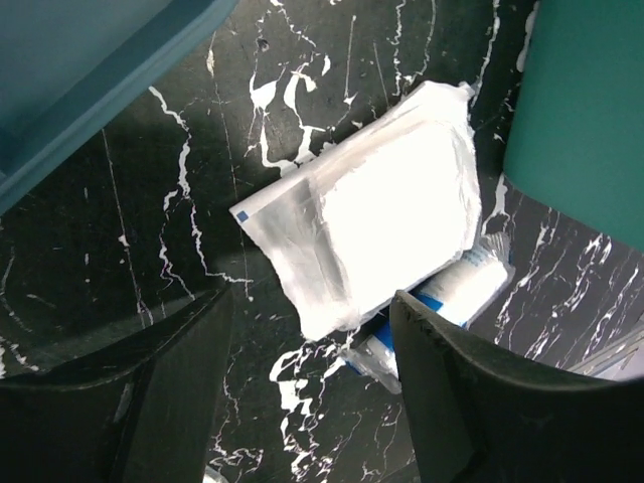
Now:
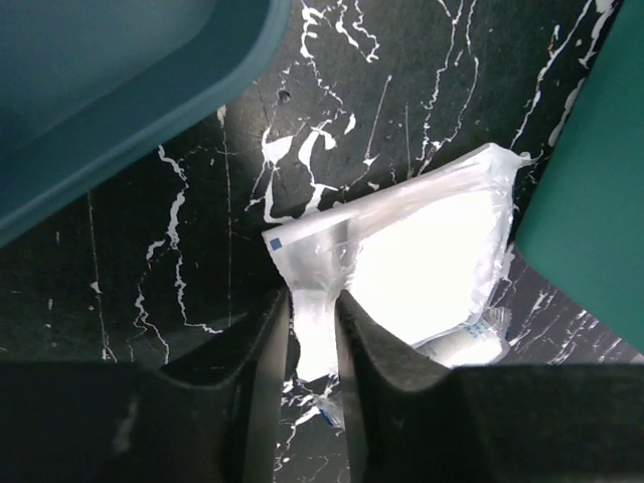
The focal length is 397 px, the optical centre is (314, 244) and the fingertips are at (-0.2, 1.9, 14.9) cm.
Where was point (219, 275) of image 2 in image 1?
[230, 222]
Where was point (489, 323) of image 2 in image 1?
[488, 250]
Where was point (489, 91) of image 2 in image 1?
[449, 21]
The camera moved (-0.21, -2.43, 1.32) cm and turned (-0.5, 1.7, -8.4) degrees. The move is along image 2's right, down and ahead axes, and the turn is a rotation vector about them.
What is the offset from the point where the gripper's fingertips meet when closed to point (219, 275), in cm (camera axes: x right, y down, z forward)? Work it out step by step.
Same point in image 1: (230, 222)
Lens distortion: small
Corrected for the turn = (230, 222) rotated by (0.5, -1.7, 8.4) degrees = (222, 205)
Shift in y = 205 - 275 = -70 px
Pixels from centre = 205 - 244 = -39 px
Depth = (focal length * move down - pixels from centre * move ahead) / shift = (397 * (-2.43) - (-39) * 1.32) / (-70) = (-964.71 - (-51.48)) / (-70) = -913.23 / (-70) = 13.0 cm
Right of the camera = (x - centre x) * depth / focal length = (219 - 314) * 13.0 / 397 = -3.1 cm
Down from the camera = (y - centre y) * depth / focal length = (275 - 244) * 13.0 / 397 = 1.0 cm
From the fingertips = (right, down, depth) - fingertips = (-3.1, 1.0, 13.0) - (-0.2, 1.9, 14.9) = (-2.9, -0.9, -1.9) cm
Between the fingers? no
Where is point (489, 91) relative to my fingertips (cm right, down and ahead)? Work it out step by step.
Same point in image 1: (449, 21)
Lens distortion: small
Corrected for the turn = (449, 21) rotated by (0.5, -1.7, 8.4) degrees = (468, 40)
Shift in y = 40 - 91 = -51 px
Pixels from centre = 40 - 244 = -204 px
Depth = (focal length * move down - pixels from centre * move ahead) / shift = (397 * (-2.43) - (-204) * 1.32) / (-51) = (-964.71 - (-269.28)) / (-51) = -695.43 / (-51) = 13.6 cm
Right of the camera = (x - centre x) * depth / focal length = (489 - 314) * 13.6 / 397 = 6.0 cm
Down from the camera = (y - centre y) * depth / focal length = (91 - 244) * 13.6 / 397 = -5.2 cm
From the fingertips = (right, down, depth) - fingertips = (6.0, -5.2, 13.6) - (-0.2, 1.9, 14.9) = (6.2, -7.1, -1.3) cm
Between the fingers? no
